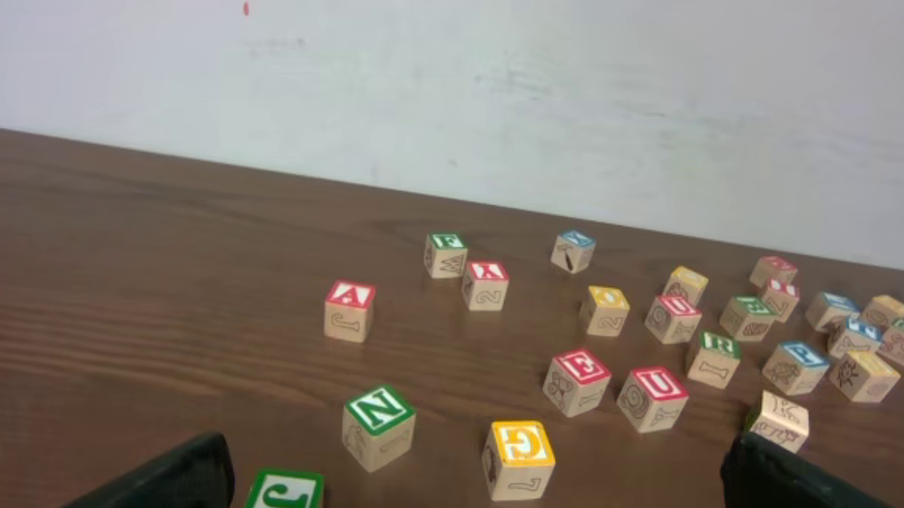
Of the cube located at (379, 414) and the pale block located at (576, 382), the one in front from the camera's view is the cube.
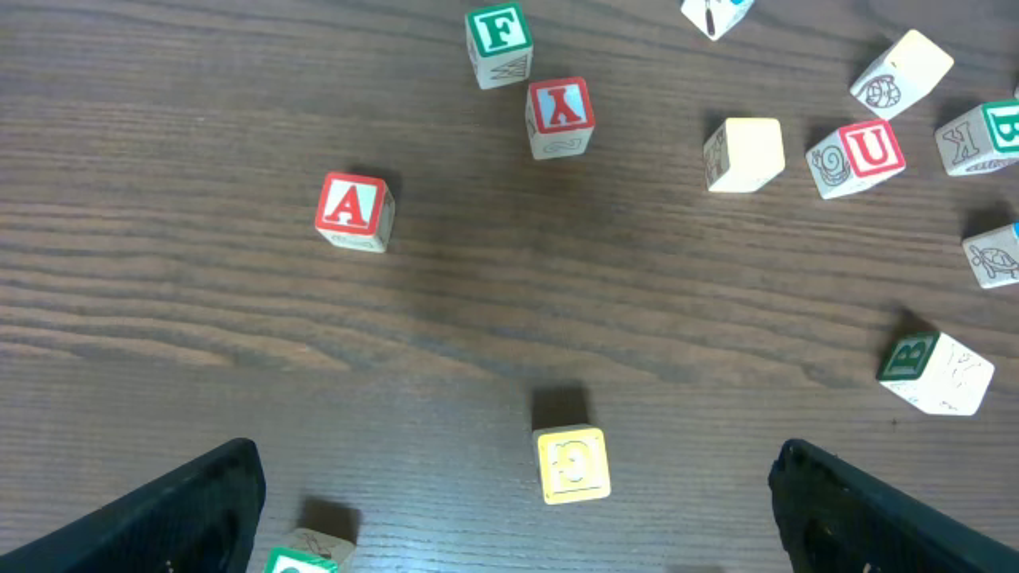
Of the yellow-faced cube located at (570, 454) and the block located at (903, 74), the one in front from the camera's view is the yellow-faced cube.
